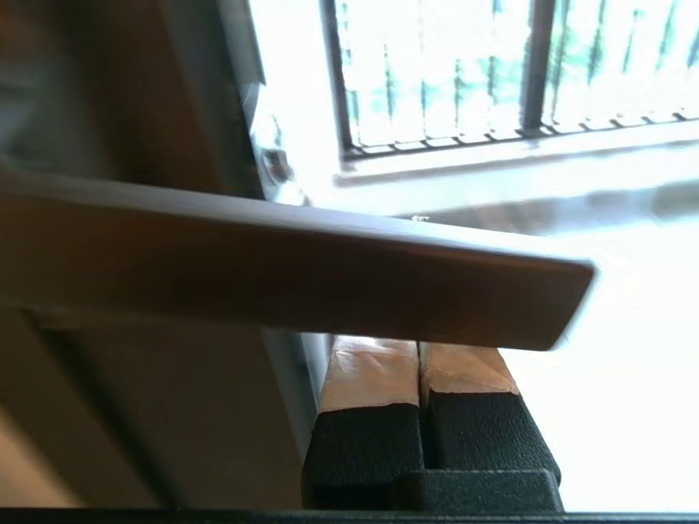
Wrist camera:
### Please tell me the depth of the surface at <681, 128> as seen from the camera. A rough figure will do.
Looks like 194 centimetres.

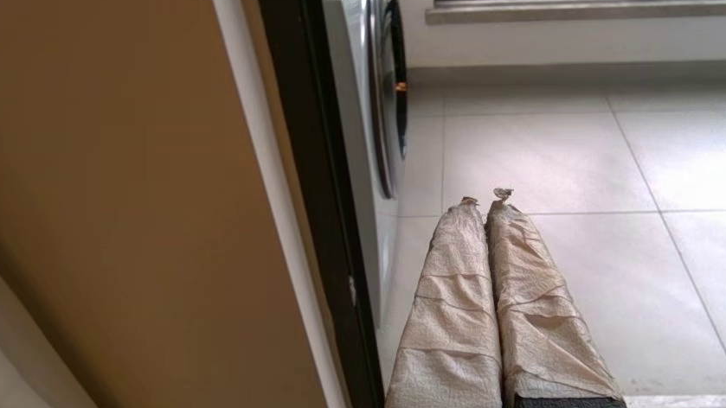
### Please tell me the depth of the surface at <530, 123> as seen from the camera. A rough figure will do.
Looks like 193 centimetres.

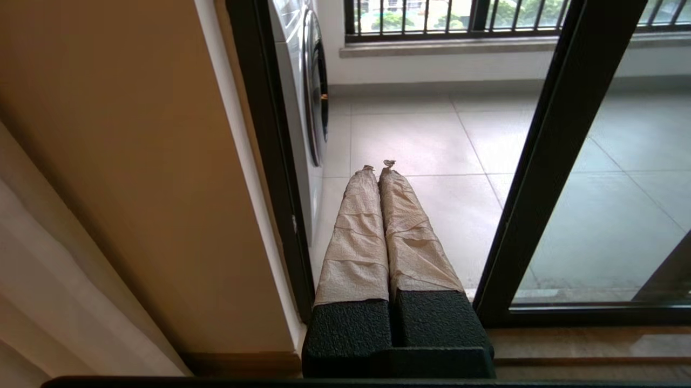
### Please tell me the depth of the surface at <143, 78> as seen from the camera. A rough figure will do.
Looks like 42 centimetres.

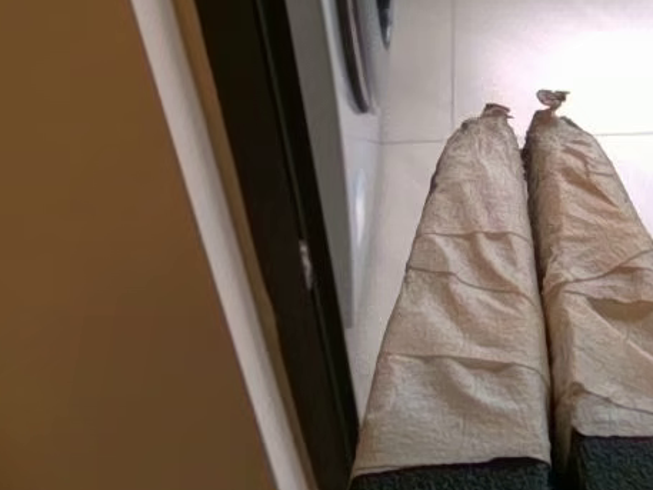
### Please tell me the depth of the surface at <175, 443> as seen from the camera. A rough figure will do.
Looks like 73 centimetres.

